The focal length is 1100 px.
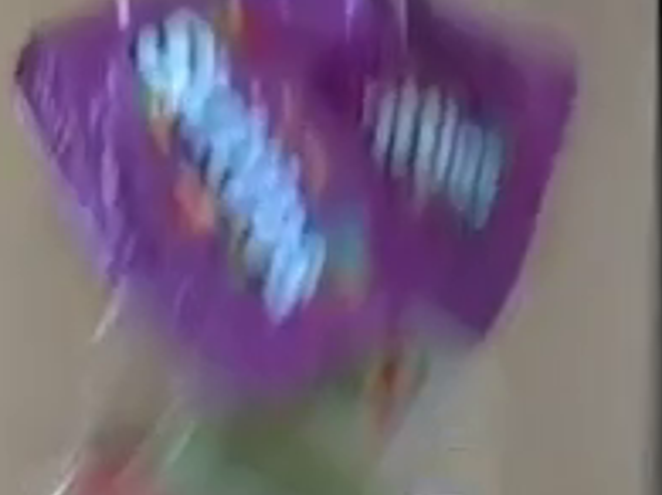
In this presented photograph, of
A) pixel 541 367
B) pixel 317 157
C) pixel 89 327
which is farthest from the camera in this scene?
pixel 541 367

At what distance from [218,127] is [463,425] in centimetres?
9.6

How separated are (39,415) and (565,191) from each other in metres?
0.142

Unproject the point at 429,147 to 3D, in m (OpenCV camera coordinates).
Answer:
(0.020, -0.021, 0.254)

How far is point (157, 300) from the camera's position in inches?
8.94

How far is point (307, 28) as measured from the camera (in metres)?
0.236

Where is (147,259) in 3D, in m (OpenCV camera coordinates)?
(-0.038, 0.002, 0.225)

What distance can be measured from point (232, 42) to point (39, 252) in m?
0.058

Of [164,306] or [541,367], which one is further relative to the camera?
[541,367]

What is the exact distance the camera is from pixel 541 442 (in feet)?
0.929

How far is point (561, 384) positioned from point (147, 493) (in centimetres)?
11.3

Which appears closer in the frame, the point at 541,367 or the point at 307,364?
the point at 307,364

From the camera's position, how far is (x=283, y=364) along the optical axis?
0.243m

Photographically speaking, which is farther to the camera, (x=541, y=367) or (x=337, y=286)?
(x=541, y=367)

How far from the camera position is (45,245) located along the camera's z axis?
214mm

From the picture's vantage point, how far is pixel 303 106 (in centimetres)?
23.7

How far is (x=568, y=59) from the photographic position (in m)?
0.286

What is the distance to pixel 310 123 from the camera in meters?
0.238

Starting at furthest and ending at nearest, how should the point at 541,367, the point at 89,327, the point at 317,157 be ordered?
1. the point at 541,367
2. the point at 317,157
3. the point at 89,327

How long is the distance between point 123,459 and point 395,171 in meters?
0.086

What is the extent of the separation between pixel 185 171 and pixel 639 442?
0.147m

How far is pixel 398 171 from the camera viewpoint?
25.0cm

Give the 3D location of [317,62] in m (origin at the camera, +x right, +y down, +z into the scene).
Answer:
(-0.004, -0.038, 0.237)
